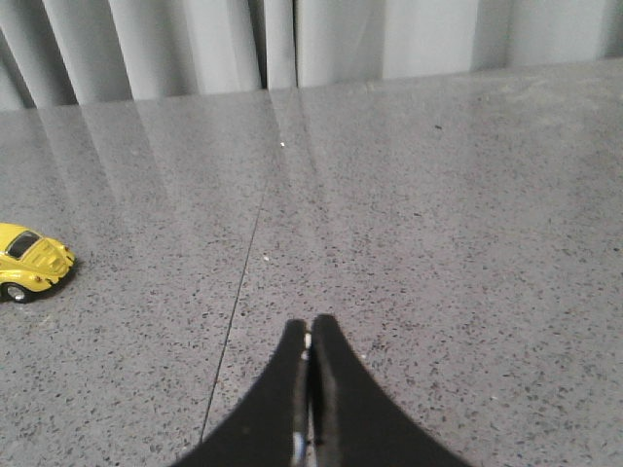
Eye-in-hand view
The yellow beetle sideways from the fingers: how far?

left: 0.182 m

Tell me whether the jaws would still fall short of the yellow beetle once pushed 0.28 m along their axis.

no

